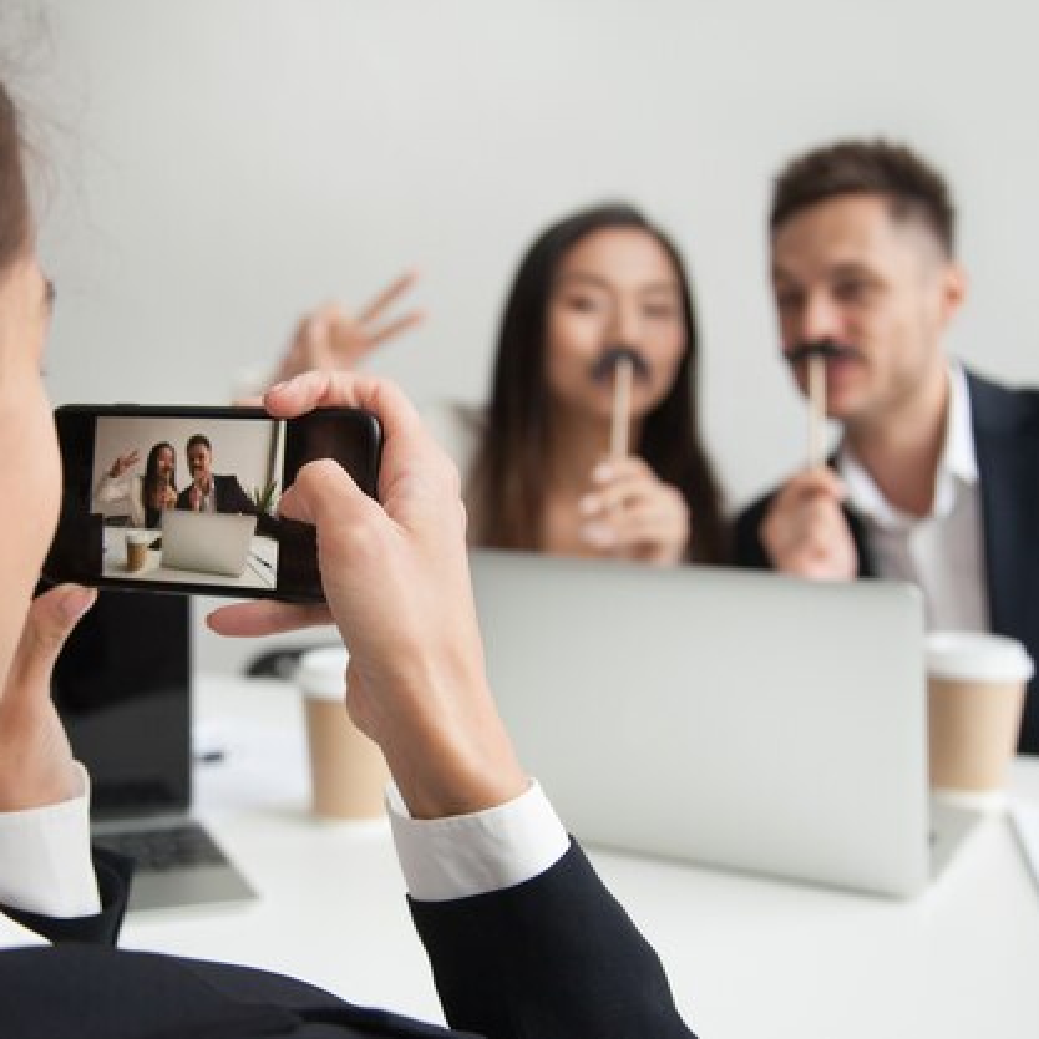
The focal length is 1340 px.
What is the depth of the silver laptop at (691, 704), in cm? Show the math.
Opposite edges: (475, 554), (970, 824)
True size ≈ 42.9 cm
Size in pixels = √((970 - 475)² + (824 - 554)²) = 564 px
Distance = focal length × true size / size in pixels = 1340 × 42.9 / 564 = 101.9 cm
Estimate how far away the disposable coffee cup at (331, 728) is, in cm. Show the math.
Opposite edges: (333, 646), (353, 822)
True size ≈ 14.9 cm
Size in pixels = √((353 - 333)² + (822 - 646)²) = 177 px
Distance = focal length × true size / size in pixels = 1340 × 14.9 / 177 = 112.8 cm
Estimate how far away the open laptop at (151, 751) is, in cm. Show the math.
Opposite edges: (106, 592), (177, 909)
True size ≈ 27.2 cm
Size in pixels = √((177 - 106)² + (909 - 592)²) = 325 px
Distance = focal length × true size / size in pixels = 1340 × 27.2 / 325 = 112.1 cm
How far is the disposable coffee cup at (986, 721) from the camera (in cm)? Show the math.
Opposite edges: (977, 632), (977, 792)
True size ≈ 14.0 cm
Size in pixels = 792 - 632 = 160 px
Distance = focal length × true size / size in pixels = 1340 × 14.0 / 160 = 117.2 cm
